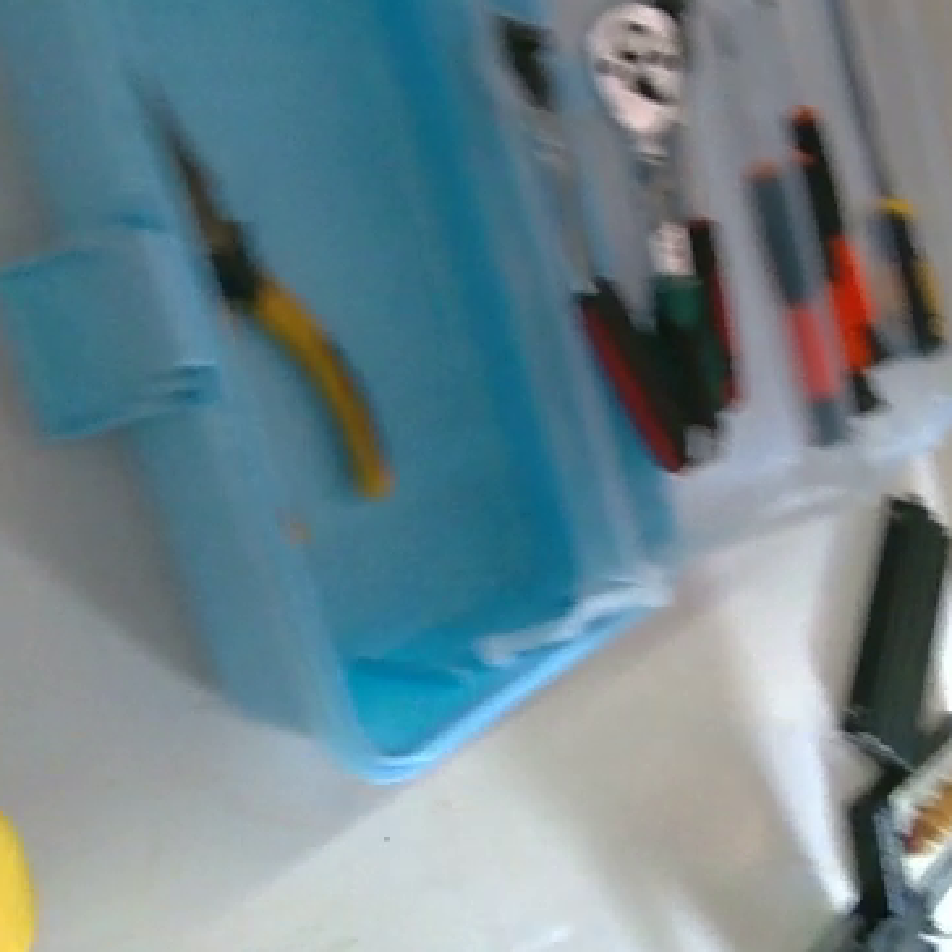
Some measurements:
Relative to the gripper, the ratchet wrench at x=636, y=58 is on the right.
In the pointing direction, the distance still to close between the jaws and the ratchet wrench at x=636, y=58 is 11.4 in.
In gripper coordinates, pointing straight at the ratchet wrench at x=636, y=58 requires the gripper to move up.
